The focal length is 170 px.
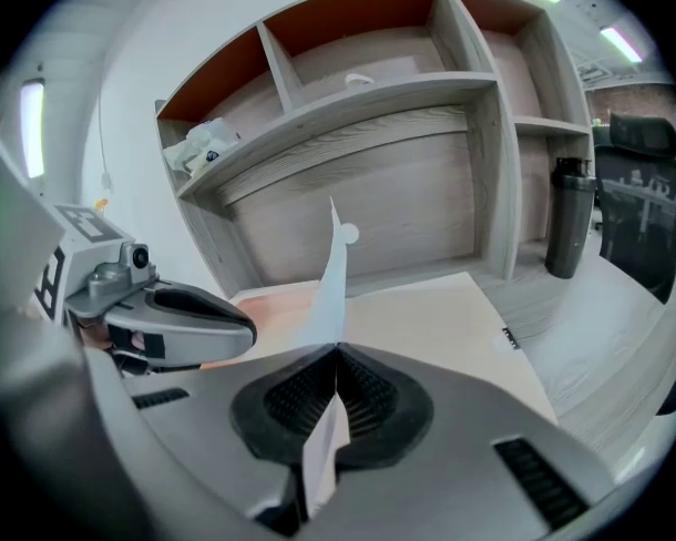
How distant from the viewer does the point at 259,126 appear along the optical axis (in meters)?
0.286

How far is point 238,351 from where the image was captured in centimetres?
10.5

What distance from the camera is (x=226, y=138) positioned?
0.219m

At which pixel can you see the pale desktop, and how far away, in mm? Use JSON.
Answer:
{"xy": [431, 315], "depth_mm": 241}

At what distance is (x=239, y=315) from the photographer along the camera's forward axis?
0.118 m

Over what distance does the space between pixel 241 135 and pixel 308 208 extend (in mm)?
210

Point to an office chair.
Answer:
[647, 194]

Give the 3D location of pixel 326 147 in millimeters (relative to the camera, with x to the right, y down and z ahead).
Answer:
(-24, -240, 282)

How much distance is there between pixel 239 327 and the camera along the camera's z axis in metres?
0.106

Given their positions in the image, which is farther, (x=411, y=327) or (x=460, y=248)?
(x=460, y=248)

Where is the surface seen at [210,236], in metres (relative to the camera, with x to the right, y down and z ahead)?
(-0.313, -0.080, 0.347)

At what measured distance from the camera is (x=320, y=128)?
235 millimetres

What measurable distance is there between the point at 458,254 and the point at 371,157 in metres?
0.299

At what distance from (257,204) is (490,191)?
507 millimetres

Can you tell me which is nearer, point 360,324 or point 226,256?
point 360,324

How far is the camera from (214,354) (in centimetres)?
9.3

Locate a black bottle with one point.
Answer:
(567, 216)

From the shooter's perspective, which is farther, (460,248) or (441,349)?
(460,248)

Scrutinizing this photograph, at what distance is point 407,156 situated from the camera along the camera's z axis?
10.85 inches

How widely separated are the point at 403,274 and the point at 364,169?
24.5cm
